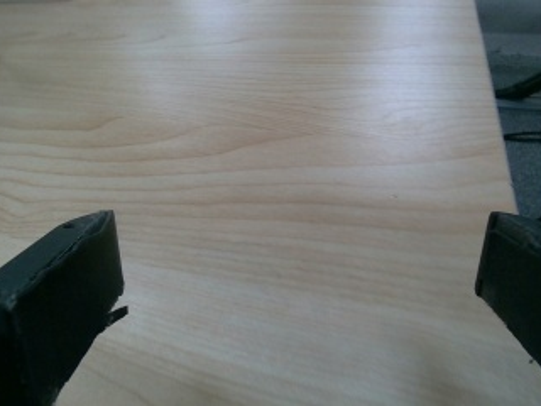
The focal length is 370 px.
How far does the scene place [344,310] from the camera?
12.3 centimetres

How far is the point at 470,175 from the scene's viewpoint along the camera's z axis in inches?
6.15

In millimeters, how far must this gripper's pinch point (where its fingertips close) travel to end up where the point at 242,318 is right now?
39

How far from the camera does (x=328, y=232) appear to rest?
0.144 metres

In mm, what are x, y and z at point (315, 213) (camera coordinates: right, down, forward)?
(18, 4, 151)

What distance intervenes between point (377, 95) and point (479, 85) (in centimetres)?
5.4

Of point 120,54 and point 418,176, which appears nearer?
point 418,176

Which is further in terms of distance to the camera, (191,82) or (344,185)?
(191,82)

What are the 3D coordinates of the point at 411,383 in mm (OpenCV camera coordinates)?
(41, 52, 107)

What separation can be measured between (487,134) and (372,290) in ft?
0.332

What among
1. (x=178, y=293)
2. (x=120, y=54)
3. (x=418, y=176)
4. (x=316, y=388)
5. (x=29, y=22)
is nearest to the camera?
(x=316, y=388)

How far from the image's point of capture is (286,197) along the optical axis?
15.8cm

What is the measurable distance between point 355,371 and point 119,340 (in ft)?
0.255

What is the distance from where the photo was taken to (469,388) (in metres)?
0.104

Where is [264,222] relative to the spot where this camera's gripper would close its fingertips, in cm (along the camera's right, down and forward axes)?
(-1.0, 0.1, 3.8)

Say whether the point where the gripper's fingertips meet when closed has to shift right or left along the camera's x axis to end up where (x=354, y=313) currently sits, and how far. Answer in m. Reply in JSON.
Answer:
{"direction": "right", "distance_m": 0.020}

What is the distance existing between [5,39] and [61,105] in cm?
13.6

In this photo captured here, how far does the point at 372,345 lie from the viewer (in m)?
0.115

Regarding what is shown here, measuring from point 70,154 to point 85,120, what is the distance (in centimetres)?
2.9

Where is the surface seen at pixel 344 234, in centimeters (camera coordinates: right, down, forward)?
(2.8, 1.2, 14.3)

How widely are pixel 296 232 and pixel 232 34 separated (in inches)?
7.06

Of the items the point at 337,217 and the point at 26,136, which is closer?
the point at 337,217

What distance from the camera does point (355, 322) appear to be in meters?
0.120

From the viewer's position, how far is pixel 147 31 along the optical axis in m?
0.279

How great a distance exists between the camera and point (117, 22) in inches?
11.61

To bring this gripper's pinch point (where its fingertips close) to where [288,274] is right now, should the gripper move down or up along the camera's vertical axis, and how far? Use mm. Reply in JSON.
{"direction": "down", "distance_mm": 20}

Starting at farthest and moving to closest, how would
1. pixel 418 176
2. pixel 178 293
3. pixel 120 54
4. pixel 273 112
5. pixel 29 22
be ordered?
pixel 29 22, pixel 120 54, pixel 273 112, pixel 418 176, pixel 178 293
